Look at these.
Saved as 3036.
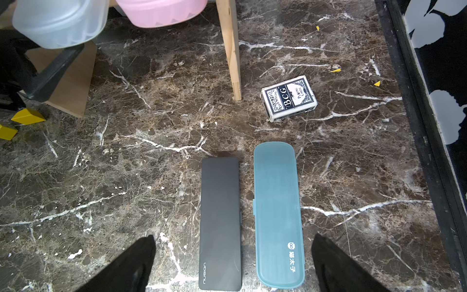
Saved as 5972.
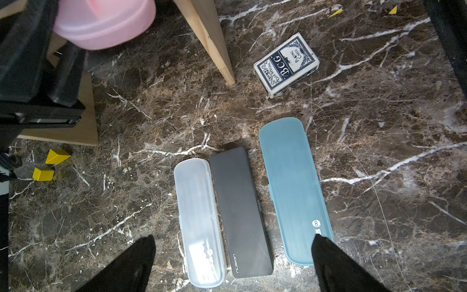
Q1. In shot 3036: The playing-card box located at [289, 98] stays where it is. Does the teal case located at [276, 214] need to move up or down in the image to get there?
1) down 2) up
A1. 2

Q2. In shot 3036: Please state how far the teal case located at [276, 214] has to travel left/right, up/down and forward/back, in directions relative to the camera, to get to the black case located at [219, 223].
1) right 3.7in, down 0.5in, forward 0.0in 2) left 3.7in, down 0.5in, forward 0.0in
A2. 2

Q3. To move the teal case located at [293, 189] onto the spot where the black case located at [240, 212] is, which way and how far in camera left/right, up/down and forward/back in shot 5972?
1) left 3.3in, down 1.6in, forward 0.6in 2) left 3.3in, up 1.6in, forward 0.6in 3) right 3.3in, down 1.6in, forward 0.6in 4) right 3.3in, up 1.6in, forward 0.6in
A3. 1

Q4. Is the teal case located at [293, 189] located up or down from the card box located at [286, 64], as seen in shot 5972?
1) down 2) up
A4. 1

